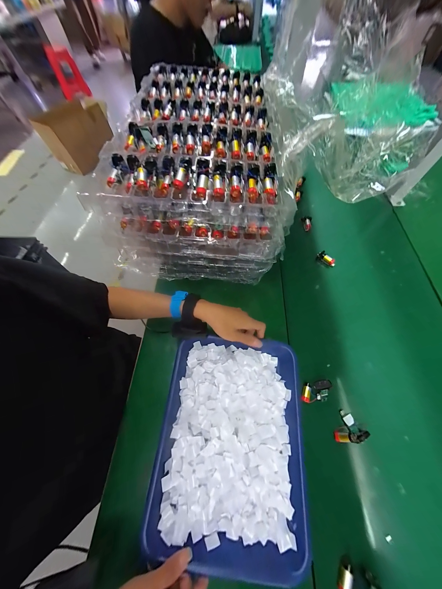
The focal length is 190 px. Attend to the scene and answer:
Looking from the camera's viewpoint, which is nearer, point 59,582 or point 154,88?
point 59,582

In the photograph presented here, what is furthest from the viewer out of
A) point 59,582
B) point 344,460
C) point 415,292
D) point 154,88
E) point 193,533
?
point 415,292

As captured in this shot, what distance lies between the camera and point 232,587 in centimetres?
37.3

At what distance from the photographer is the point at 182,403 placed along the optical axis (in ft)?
1.21

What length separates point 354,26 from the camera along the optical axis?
0.972 feet

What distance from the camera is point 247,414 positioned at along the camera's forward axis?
14.40 inches

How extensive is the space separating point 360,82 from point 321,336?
0.66 m

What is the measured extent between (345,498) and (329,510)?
0.158 feet

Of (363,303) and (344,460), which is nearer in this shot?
(344,460)

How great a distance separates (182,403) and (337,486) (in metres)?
0.46

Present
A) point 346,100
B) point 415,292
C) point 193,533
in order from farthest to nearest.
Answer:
1. point 415,292
2. point 346,100
3. point 193,533

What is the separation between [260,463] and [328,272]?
622mm

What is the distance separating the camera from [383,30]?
285mm

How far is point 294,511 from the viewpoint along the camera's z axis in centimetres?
30.2

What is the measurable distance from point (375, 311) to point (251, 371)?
1.792ft

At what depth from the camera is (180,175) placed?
300 millimetres

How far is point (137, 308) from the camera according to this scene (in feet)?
1.26

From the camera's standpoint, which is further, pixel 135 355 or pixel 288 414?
pixel 135 355

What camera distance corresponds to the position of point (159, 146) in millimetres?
337

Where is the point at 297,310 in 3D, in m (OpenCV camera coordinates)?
(0.298, 0.063, 0.743)

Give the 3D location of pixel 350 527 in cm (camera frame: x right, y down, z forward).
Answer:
(27.8, 49.9, 40.7)

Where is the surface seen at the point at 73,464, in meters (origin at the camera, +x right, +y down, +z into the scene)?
(-0.253, 0.293, 0.326)

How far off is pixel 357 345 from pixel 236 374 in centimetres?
51.9
